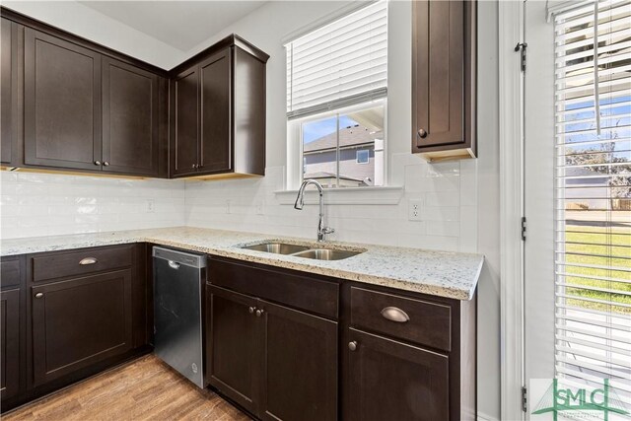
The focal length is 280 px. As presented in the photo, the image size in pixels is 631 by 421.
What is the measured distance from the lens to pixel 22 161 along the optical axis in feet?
6.00

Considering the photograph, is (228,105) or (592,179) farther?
(228,105)

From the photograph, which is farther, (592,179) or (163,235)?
(163,235)

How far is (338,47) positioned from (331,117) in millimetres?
468

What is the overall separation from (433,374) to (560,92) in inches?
51.6

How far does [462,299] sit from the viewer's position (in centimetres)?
89

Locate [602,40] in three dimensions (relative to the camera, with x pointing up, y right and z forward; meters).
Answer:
(0.69, 1.18, 1.14)

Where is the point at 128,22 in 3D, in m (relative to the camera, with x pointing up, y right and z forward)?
(1.75, -1.74, 2.58)

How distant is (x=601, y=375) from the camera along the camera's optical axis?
114 centimetres

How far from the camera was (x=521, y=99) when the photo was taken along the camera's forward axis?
1312 millimetres

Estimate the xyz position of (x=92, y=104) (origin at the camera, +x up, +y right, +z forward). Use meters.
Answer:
(0.82, -1.72, 2.13)

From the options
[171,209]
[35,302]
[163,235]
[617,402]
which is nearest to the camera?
[617,402]

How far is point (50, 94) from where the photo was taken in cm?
193

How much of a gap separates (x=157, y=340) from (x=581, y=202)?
2702 millimetres

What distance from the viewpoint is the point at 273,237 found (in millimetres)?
2178

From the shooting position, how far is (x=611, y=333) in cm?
112

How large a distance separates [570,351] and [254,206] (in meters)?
2.12

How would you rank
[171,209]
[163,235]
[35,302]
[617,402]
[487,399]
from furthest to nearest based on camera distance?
[171,209] > [163,235] > [35,302] > [487,399] > [617,402]

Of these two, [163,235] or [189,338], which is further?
[163,235]

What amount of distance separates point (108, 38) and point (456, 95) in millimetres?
3014

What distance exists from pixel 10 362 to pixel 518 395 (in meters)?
2.75

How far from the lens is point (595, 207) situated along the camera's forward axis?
1.16 meters

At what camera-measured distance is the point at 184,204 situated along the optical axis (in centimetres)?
309
